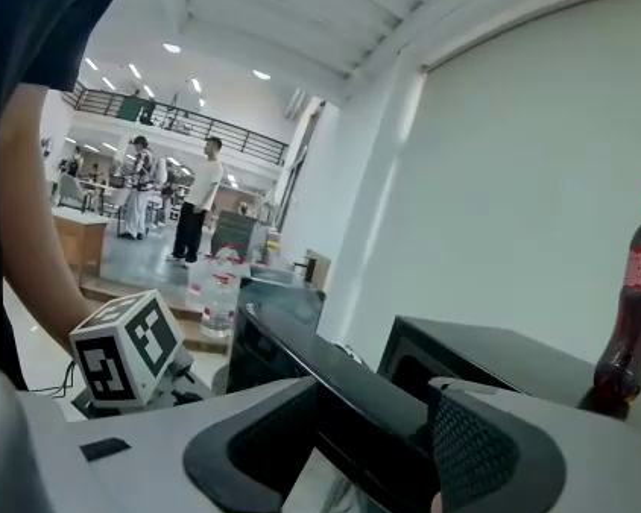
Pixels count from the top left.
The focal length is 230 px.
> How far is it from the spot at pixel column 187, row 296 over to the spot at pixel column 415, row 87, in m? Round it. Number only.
2.37
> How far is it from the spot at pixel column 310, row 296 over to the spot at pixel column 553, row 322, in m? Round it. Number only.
1.16
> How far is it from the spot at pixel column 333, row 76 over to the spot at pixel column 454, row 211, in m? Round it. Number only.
2.23
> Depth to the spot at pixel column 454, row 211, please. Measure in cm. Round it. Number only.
85
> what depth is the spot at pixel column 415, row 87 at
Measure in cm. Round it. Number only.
131
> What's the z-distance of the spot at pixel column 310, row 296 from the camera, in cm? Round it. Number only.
134
